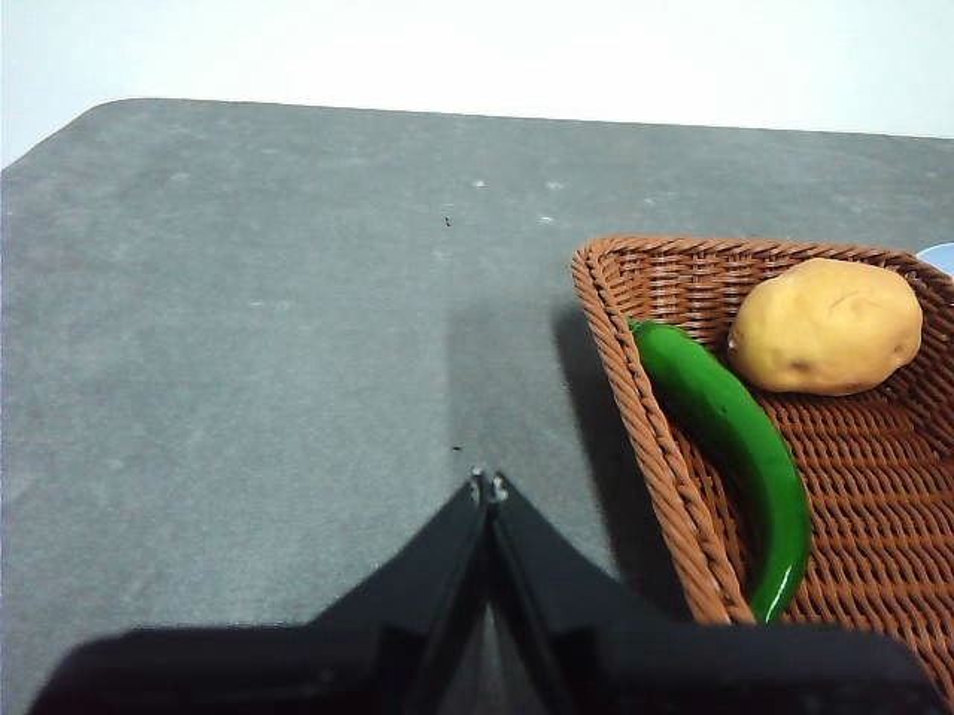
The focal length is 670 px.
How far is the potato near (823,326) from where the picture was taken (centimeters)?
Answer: Roughly 29.8 centimetres from the viewpoint.
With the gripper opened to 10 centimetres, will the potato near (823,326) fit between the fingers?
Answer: Yes.
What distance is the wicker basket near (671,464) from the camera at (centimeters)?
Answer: Estimated at 21.4 centimetres.
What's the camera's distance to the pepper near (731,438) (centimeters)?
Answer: 27.6 centimetres.
